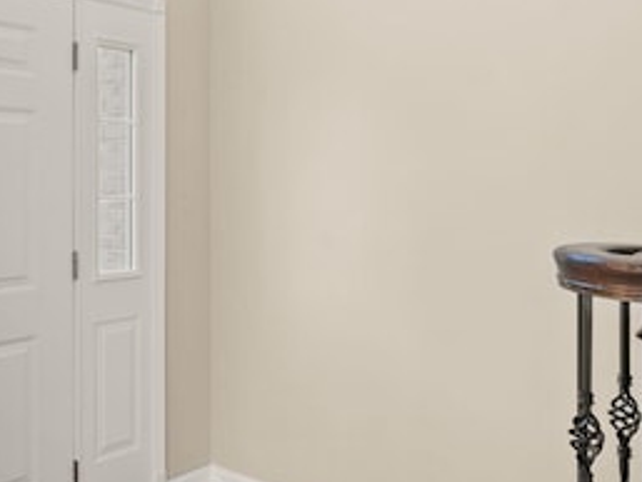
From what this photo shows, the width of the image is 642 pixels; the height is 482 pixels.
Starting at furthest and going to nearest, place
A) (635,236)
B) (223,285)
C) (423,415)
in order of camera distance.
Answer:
(223,285) → (423,415) → (635,236)

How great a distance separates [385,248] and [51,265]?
129 cm

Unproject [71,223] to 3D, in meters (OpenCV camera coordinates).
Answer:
(-0.99, -0.07, 2.92)

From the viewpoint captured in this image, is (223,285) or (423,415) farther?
(223,285)

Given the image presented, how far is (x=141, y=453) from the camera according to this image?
10.7ft

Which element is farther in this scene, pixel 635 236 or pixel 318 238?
pixel 318 238

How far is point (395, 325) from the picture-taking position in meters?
2.98

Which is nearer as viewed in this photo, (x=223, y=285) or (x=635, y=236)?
(x=635, y=236)

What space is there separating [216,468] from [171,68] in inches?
72.6

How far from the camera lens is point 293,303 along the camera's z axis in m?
3.27

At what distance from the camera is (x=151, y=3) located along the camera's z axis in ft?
10.3

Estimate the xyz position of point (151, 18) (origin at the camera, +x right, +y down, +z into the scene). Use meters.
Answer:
(-0.73, -0.95, 3.16)

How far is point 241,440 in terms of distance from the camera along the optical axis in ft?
11.4

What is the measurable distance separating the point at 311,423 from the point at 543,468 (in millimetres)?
966

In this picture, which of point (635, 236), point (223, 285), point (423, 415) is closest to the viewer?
point (635, 236)

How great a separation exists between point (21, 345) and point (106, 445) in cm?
61

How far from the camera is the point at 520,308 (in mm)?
2678

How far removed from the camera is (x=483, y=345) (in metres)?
2.77

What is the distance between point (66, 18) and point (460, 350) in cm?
193

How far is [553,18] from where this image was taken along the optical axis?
8.37ft

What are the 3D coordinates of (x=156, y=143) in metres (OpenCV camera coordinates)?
(-0.72, -0.42, 3.21)

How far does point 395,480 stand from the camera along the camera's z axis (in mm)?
3022

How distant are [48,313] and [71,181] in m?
0.52
